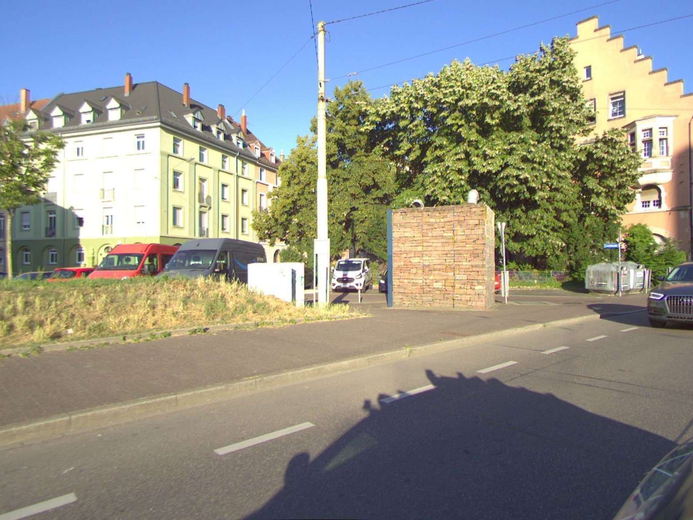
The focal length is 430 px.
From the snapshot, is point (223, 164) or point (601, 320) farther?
point (223, 164)

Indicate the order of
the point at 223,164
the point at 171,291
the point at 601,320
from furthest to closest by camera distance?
1. the point at 223,164
2. the point at 601,320
3. the point at 171,291

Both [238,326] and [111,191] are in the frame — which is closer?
[238,326]

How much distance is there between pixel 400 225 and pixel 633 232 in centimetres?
1890

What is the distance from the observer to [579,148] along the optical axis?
26.7m

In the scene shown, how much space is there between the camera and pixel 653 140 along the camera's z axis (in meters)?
32.2

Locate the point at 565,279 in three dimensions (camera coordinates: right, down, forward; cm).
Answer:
(1359, 117, 2766)

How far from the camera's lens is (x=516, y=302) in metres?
17.6

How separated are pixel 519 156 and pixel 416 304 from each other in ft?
45.2

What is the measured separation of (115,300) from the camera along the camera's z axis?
839 centimetres

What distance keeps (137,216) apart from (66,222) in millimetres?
8013

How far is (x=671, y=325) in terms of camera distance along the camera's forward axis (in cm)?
1069

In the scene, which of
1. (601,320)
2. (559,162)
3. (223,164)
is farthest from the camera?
(223,164)

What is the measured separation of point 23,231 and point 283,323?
44574 millimetres

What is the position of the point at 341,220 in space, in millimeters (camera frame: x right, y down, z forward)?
(-409, -3152, 36002)

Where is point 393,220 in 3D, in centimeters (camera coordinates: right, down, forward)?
(172, -143, 1610)

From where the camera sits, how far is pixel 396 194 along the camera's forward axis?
37792mm

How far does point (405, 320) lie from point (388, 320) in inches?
17.4

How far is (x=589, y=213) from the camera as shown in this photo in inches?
1090

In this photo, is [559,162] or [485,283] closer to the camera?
[485,283]

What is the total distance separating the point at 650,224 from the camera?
2675cm

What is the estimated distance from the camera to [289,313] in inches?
416

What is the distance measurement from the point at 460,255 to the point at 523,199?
1356cm
